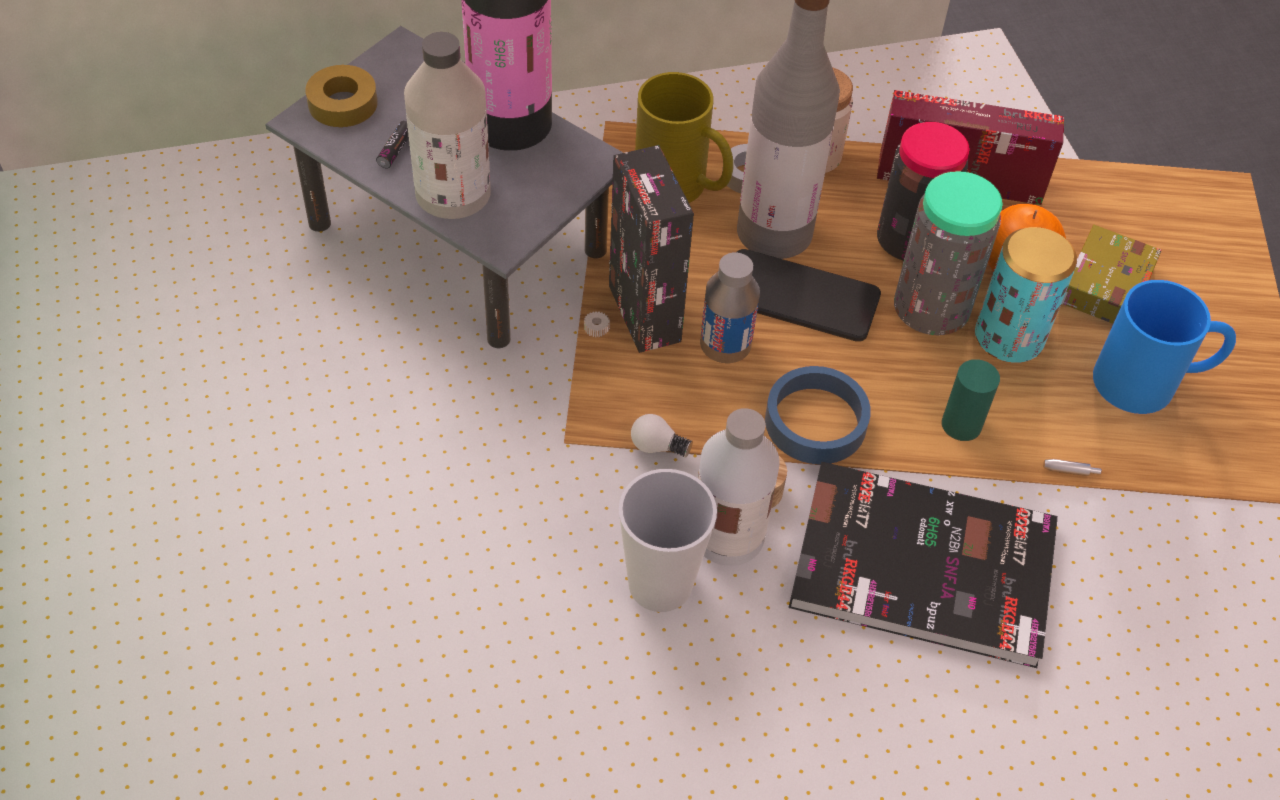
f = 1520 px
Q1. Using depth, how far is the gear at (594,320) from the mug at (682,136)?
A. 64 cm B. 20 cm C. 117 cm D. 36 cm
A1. B

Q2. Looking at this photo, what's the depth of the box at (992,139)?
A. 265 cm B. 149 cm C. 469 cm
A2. B

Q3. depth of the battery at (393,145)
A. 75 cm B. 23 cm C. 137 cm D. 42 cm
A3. C

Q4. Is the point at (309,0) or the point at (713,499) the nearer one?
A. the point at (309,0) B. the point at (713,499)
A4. B

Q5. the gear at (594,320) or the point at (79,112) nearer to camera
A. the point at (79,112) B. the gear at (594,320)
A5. B

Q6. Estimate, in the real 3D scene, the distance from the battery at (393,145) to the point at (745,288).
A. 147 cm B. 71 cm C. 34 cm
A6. C

